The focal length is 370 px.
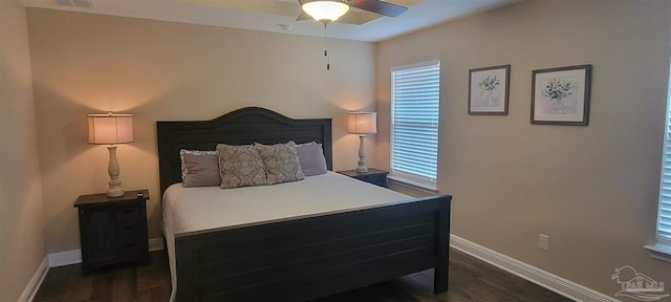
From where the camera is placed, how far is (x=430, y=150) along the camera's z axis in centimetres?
420

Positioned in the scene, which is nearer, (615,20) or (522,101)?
(615,20)

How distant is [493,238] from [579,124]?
4.22 feet

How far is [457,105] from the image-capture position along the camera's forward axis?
3.78m

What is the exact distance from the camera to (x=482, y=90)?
11.4ft

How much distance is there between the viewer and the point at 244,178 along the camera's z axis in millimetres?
3488

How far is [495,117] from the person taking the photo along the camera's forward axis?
11.1 feet

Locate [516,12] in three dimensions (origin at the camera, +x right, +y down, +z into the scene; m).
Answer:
(1.50, -1.15, 3.10)

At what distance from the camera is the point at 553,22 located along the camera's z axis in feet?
9.32

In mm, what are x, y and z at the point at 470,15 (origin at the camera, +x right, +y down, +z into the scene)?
(1254, -1263, 3486)

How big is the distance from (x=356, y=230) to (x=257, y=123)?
2122mm

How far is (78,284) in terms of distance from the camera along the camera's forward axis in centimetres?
304

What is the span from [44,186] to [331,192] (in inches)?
102

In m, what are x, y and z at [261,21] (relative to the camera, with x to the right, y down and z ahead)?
(-0.73, -1.29, 3.72)

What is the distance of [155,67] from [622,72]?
12.7 feet

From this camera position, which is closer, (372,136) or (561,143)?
(561,143)

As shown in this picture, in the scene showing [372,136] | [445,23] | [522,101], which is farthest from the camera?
[372,136]

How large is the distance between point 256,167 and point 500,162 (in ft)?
7.36

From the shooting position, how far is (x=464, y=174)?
373 cm

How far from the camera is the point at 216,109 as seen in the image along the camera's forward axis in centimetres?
403

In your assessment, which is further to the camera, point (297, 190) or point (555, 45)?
point (297, 190)

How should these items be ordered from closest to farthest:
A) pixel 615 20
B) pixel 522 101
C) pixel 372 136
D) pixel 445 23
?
pixel 615 20, pixel 522 101, pixel 445 23, pixel 372 136

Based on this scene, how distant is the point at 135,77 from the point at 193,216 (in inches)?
72.5
